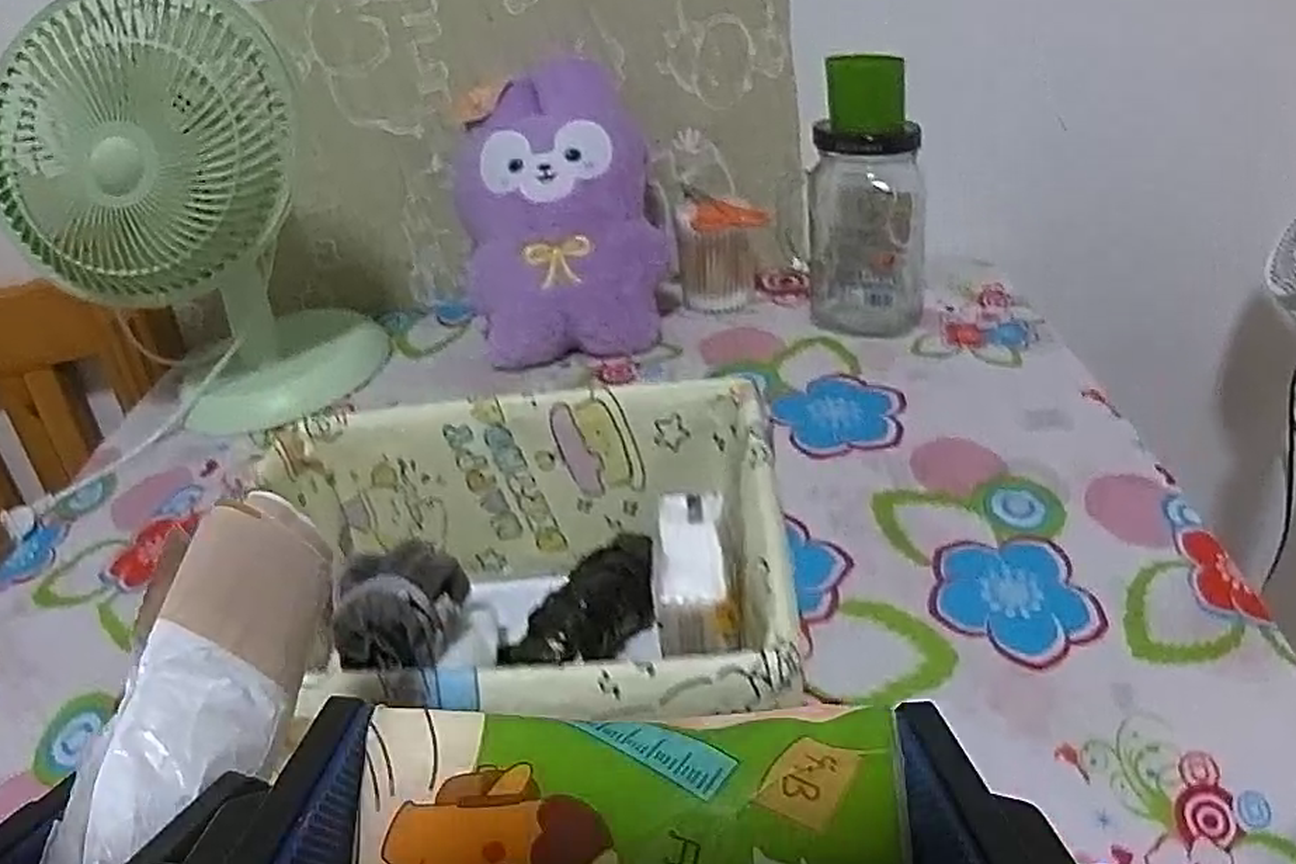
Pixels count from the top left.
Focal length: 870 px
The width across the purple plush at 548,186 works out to 12.4 centimetres.
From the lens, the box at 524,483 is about 35.6 centimetres away.
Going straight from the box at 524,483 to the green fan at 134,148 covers 31.2 centimetres.
